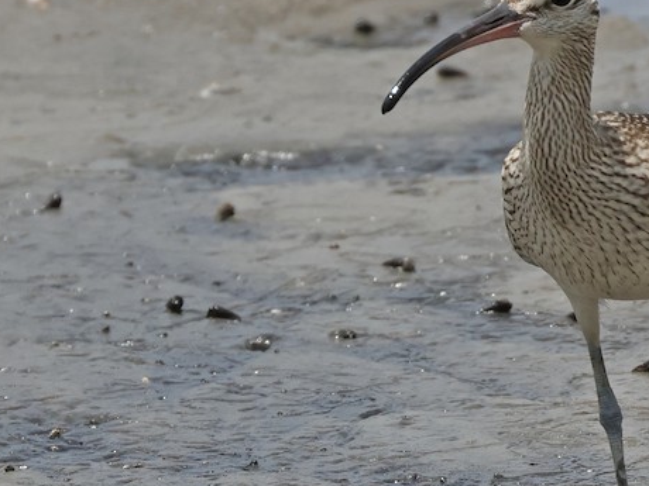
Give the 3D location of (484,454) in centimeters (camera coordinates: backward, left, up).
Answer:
(-1646, -55, -72)

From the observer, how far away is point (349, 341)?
18469 millimetres

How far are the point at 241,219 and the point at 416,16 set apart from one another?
17.4ft

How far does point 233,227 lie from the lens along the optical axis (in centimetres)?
2079

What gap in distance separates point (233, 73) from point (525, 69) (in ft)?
5.06

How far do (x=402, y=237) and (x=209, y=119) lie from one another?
3.27m

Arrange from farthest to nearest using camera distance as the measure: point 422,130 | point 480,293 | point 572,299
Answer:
point 422,130
point 480,293
point 572,299

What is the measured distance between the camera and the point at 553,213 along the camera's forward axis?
14.6 meters

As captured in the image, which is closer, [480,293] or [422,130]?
[480,293]

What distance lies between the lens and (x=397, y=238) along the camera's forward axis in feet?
66.7

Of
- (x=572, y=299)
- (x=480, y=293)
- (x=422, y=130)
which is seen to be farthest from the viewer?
(x=422, y=130)

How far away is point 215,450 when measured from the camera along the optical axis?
657 inches

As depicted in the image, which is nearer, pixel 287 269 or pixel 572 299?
pixel 572 299

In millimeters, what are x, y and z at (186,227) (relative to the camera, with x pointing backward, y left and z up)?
(-20841, 596, 67)

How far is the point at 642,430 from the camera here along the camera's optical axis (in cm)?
1676

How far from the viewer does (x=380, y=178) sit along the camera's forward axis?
861 inches

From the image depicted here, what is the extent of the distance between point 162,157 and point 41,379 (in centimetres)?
480

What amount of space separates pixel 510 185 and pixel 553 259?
1.35ft

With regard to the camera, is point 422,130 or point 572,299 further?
point 422,130

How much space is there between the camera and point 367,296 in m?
19.3

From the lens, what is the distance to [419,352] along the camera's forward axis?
718 inches

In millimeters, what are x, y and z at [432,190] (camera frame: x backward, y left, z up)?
(-21417, -481, 233)

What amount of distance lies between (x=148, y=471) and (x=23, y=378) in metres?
1.60
